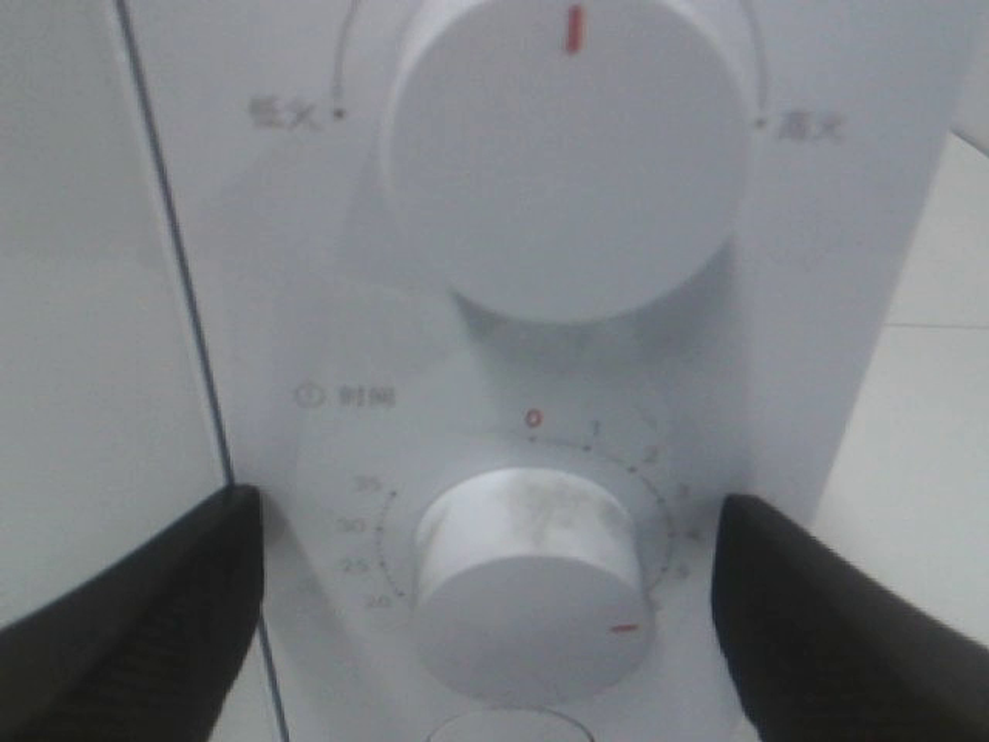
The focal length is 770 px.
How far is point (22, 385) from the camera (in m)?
0.10
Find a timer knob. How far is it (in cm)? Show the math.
Position in the image: (533, 614)
Endpoints: (418, 587), (643, 587)
Size in pixels = 643 − 418 = 225 px
Physical size ≈ 3.2 cm
Depth = focal length × physical size / size in pixels = 770 × 3.2 / 225 = 11.0 cm
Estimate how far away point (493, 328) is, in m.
0.10
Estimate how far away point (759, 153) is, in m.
0.09
